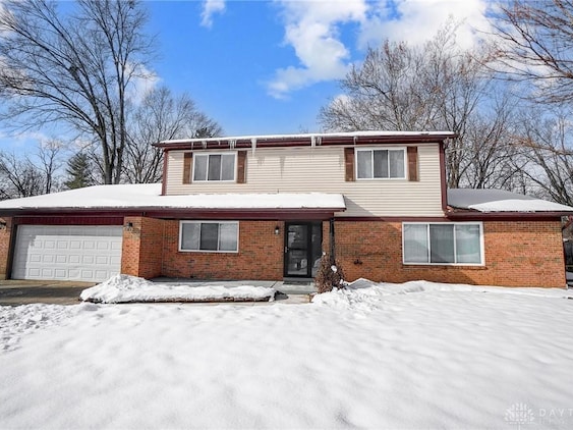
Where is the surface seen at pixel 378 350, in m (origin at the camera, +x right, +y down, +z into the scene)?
(1.33, 1.95, 4.24)

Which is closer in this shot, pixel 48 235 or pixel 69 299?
pixel 69 299

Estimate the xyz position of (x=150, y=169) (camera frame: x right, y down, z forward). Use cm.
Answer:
(-1181, -392, 2566)

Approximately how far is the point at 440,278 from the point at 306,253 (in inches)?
184

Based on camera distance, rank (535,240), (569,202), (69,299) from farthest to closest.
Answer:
(569,202)
(535,240)
(69,299)

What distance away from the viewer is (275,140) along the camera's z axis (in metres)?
11.5

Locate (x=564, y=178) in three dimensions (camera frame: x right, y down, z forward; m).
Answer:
(23.07, -3.00, 24.06)

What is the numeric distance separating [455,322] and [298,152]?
7931mm

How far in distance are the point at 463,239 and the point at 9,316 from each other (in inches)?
484

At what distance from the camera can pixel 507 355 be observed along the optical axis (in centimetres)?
403

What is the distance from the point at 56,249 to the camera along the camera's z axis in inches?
438

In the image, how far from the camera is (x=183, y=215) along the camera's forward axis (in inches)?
397

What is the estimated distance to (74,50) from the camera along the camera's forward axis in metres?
19.6

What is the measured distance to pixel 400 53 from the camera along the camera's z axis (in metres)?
20.0

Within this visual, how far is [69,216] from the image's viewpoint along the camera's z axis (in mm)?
11136

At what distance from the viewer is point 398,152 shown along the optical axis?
35.5ft

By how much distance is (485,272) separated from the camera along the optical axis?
32.3ft

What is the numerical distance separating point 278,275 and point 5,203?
10.8 metres

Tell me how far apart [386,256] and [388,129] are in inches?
537

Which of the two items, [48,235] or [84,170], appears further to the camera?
[84,170]

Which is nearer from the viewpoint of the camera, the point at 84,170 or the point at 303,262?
the point at 303,262

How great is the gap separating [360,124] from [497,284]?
1504cm

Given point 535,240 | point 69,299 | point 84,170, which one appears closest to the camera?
point 69,299
